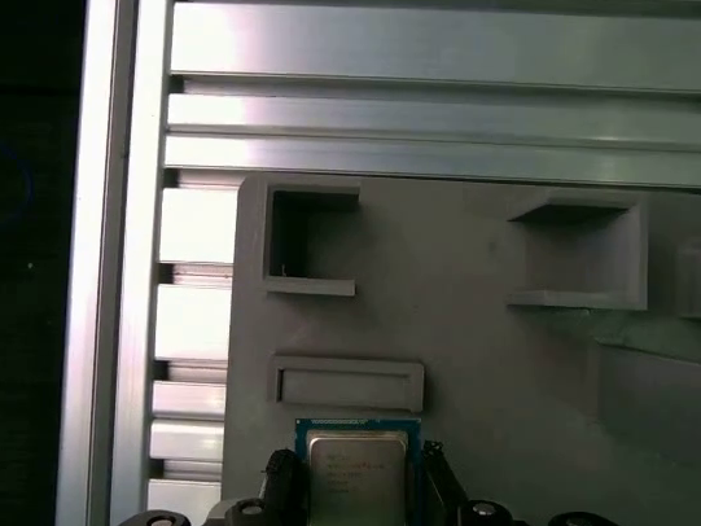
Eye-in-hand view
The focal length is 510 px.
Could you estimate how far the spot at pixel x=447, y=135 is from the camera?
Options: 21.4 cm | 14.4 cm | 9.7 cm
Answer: 21.4 cm
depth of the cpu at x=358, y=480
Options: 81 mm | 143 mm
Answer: 143 mm
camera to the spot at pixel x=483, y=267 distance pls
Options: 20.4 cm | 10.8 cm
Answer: 20.4 cm
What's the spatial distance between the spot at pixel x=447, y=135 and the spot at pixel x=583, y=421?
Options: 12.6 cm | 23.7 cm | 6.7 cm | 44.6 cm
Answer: 12.6 cm
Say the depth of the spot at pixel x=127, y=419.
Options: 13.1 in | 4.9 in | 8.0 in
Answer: 8.0 in
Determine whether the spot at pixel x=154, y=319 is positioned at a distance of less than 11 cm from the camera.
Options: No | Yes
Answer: No
